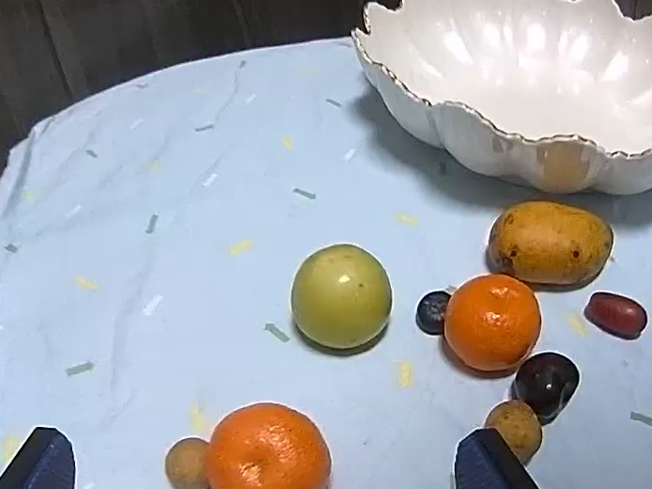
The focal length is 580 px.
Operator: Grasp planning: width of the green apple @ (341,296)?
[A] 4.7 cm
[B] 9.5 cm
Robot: [A]
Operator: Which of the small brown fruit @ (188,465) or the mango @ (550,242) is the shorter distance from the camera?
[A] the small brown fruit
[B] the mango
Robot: [A]
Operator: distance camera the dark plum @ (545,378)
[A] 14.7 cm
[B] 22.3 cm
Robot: [B]
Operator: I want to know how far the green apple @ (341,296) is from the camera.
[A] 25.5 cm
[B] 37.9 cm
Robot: [A]
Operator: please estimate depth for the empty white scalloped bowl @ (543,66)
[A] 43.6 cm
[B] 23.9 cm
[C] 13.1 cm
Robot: [A]
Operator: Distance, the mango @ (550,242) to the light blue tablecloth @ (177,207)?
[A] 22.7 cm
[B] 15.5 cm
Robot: [A]
